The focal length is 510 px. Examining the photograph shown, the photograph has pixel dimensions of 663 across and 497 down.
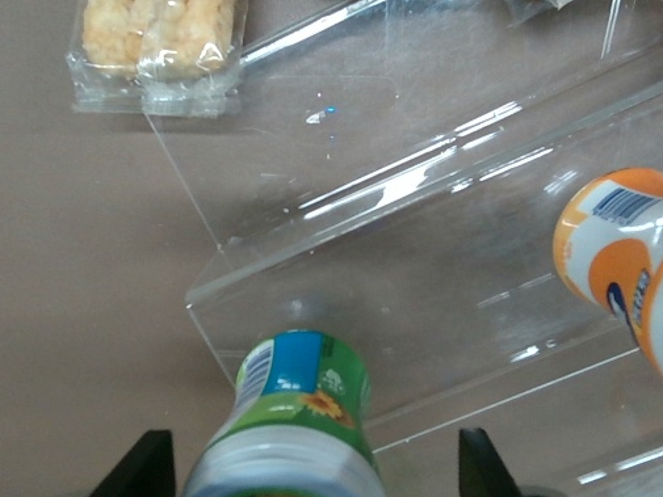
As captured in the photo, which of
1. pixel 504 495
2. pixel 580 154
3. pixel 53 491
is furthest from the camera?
pixel 53 491

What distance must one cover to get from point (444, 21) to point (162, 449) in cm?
21.9

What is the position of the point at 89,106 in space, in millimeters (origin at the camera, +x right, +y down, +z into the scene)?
(-102, -60, 220)

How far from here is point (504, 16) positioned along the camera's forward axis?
240 millimetres

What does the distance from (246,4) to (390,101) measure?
8.0 centimetres

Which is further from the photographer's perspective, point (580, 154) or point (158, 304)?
point (158, 304)

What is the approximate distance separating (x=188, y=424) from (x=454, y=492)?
171mm

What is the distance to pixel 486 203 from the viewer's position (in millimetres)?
191

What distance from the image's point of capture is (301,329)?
199mm

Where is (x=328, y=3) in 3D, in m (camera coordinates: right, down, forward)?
(-0.001, -0.117, 0.243)

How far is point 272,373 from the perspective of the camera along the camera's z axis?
164 mm

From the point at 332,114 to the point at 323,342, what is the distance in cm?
12.5

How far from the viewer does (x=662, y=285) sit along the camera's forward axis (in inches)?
4.45

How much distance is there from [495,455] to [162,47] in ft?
0.63

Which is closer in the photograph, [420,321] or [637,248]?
[637,248]

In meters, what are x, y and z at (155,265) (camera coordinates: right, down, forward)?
(-0.097, 0.010, 0.282)

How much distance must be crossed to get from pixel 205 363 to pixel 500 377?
0.17 metres

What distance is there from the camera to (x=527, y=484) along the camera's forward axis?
30.7 cm

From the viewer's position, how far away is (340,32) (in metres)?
0.25

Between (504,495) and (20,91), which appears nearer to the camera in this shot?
(504,495)

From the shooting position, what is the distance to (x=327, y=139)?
26.0cm

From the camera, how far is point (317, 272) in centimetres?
20.0

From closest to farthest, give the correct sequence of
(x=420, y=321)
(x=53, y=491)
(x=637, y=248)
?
(x=637, y=248), (x=420, y=321), (x=53, y=491)
